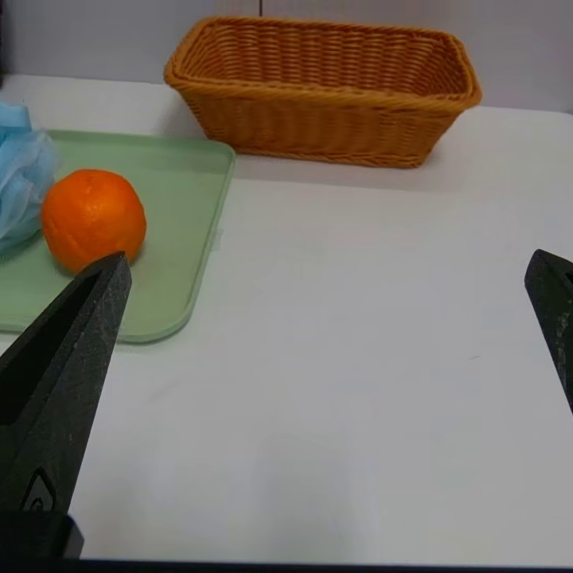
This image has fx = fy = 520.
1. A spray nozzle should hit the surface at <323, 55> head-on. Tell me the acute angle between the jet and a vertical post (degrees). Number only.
85
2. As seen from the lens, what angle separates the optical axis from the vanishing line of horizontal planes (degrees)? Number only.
44
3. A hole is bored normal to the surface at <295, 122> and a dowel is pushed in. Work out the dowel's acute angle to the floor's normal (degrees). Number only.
66
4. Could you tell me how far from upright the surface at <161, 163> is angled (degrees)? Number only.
89
